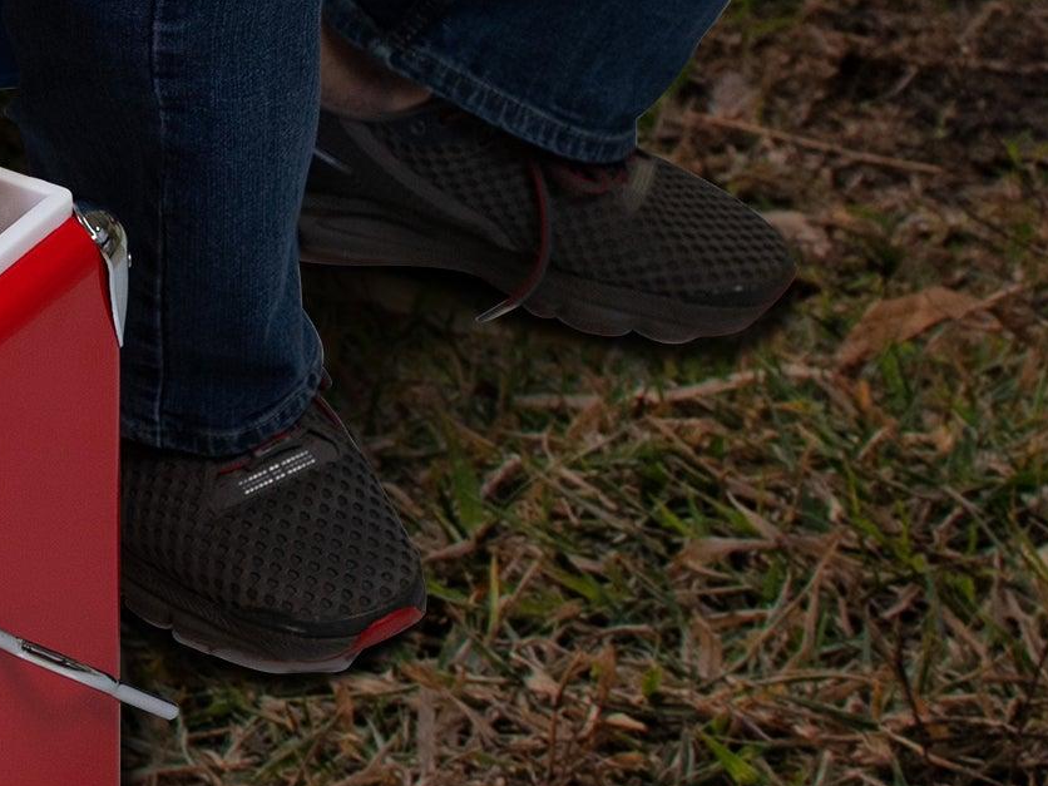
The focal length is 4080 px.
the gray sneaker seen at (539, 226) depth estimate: 1.9 m
